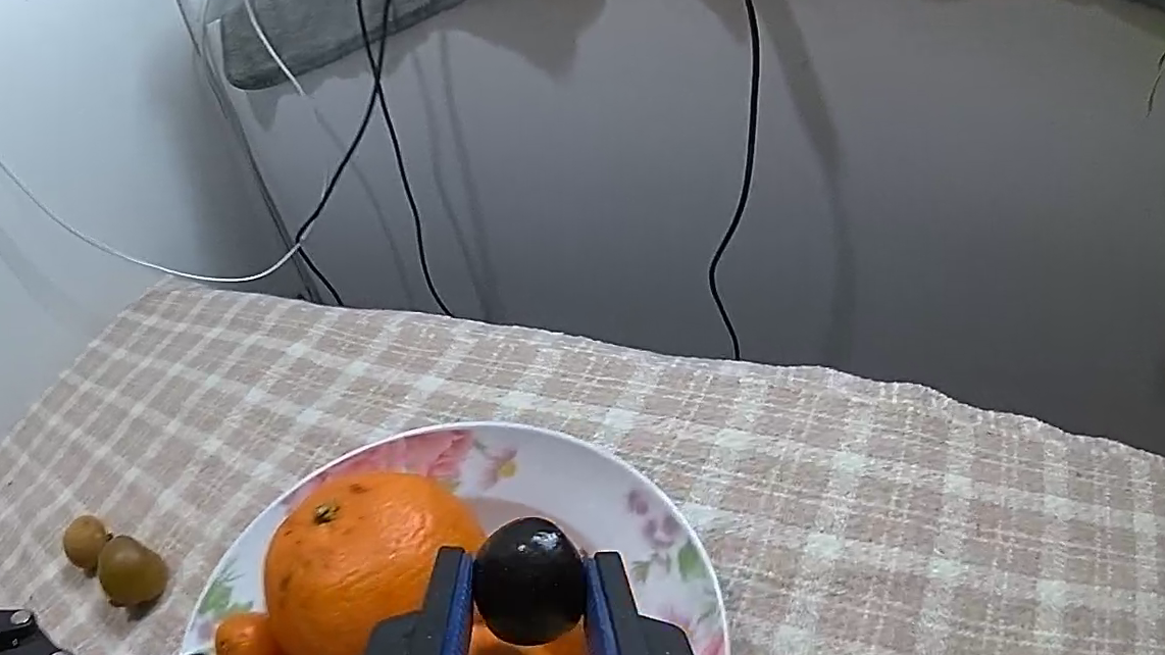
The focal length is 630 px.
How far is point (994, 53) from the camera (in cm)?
21.1
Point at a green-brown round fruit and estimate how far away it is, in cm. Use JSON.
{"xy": [87, 533], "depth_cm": 26.4}
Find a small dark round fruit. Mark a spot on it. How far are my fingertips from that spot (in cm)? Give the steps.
Where the fingertips would meet: at (525, 584), depth ≈ 12.9 cm
Small dark round fruit: at (528, 569), depth ≈ 11.2 cm
Ahead = object depth - fingertip depth = 11.2 - 12.9 = -1.7 cm
Right of the fingertips ≈ 0.0 cm
Down from the fingertips ≈ -0.8 cm
Distance = √(ahead² + right² + down²) = √((-1.7)² + 0.0² + (-0.8)²) = 1.9 cm
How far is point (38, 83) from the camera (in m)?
0.350
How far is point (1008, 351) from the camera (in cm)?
32.2
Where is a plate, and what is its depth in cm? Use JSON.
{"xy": [512, 472], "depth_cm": 22.1}
